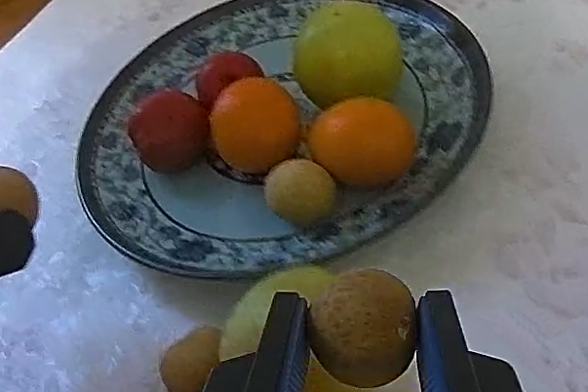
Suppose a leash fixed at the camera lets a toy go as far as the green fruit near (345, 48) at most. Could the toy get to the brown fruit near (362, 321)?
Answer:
Yes.
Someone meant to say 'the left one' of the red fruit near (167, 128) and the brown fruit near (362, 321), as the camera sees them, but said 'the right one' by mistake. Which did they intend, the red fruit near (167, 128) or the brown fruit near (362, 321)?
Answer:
The red fruit.
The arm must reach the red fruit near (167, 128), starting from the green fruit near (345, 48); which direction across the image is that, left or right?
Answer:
Left.
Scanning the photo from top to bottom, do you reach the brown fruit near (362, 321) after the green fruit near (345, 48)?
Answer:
Yes.
